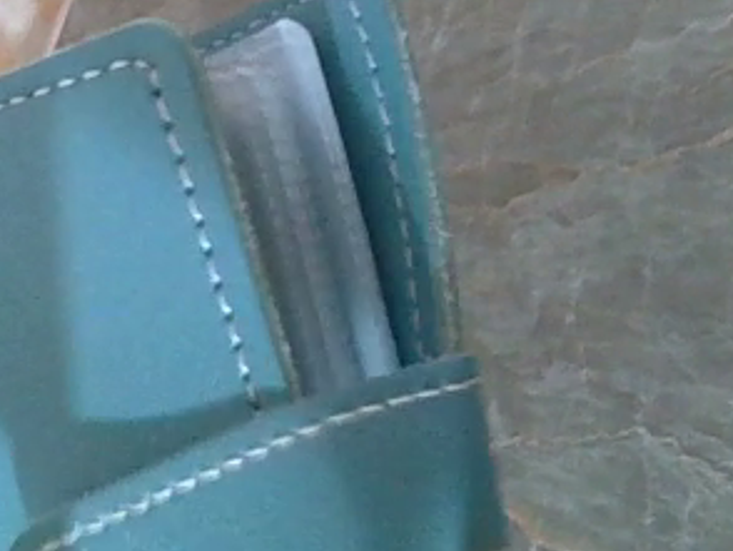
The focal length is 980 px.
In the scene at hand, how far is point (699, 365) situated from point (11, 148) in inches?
8.30

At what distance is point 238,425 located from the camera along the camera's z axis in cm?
9.3

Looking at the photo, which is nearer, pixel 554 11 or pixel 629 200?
pixel 629 200

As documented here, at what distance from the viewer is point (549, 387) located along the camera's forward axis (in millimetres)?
293

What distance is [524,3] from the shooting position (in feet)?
1.085

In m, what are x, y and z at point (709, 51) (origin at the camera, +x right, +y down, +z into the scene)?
(0.095, -0.063, 0.281)

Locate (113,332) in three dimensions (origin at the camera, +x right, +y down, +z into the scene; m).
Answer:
(-0.026, 0.006, 0.097)

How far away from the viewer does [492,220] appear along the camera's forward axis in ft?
1.052

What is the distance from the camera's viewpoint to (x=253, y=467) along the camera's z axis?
0.294 feet

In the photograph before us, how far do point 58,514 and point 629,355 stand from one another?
0.689 ft

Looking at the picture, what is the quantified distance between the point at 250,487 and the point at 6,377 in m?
0.032

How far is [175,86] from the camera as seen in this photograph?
92mm

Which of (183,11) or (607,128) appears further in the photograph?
(183,11)

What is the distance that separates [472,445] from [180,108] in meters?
0.042

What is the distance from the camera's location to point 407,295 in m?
0.109

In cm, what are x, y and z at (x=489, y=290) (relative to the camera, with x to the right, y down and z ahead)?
(3.8, 0.5, 31.5)

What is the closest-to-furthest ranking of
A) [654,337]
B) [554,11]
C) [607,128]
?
[654,337] < [607,128] < [554,11]

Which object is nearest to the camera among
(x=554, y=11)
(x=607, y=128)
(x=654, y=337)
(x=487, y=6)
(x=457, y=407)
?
(x=457, y=407)

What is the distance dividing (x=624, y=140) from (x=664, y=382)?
0.237 feet

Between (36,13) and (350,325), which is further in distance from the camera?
(36,13)

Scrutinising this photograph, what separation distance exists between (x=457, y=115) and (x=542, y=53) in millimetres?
36

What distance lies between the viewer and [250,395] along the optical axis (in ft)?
0.310

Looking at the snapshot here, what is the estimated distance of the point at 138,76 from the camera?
92 millimetres
